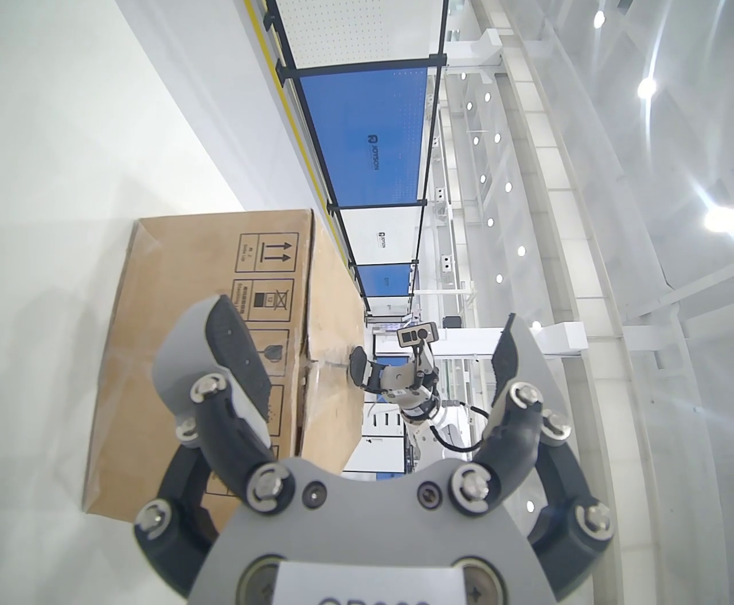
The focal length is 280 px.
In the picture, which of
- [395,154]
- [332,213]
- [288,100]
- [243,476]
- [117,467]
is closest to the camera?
[243,476]

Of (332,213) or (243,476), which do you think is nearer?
(243,476)

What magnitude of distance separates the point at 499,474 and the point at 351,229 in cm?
351.4

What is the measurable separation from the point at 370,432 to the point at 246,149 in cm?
283.3

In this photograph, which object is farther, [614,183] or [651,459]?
[614,183]

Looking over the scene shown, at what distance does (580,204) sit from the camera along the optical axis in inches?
178.60

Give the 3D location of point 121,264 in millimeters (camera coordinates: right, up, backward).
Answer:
(-213, 33, -222)

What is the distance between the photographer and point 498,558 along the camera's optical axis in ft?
0.157

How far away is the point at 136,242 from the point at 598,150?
5.984m

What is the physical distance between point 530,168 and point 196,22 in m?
6.161

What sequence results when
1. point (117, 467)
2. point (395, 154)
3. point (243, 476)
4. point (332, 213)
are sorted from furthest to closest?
point (332, 213) → point (395, 154) → point (117, 467) → point (243, 476)

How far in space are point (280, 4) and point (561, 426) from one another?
7.774ft

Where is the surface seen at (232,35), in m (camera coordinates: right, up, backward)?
(-0.710, 1.361, -1.288)

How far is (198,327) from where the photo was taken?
8.6cm

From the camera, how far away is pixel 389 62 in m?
1.789

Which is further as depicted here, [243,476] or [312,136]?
[312,136]

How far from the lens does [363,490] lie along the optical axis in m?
0.062

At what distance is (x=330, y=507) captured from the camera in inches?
2.33

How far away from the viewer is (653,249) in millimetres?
3375

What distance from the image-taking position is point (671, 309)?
3.171 metres

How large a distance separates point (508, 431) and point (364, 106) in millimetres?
2530

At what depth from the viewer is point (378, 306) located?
18.386 feet

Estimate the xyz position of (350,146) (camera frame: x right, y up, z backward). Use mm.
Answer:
(-190, 1378, -2378)
